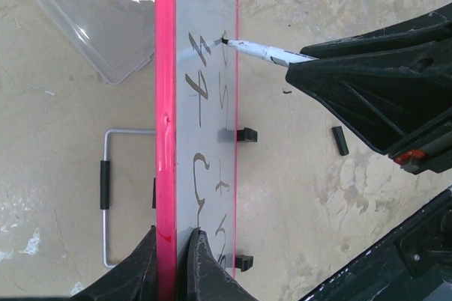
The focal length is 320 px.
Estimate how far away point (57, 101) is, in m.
0.332
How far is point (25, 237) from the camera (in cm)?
33.4
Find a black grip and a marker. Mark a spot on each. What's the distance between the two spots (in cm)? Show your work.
Black grip: pixel (103, 162), depth ≈ 34.6 cm
Marker: pixel (280, 56), depth ≈ 20.8 cm
Gap in the image plane ≈ 16.5 cm
Depth gap = 34.6 - 20.8 = 13.8 cm
Straight-line distance = sqrt(gap in the image plane^2 + depth gap^2) = sqrt(16.5^2 + 13.8^2) = 21.5 cm
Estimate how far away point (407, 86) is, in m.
0.165
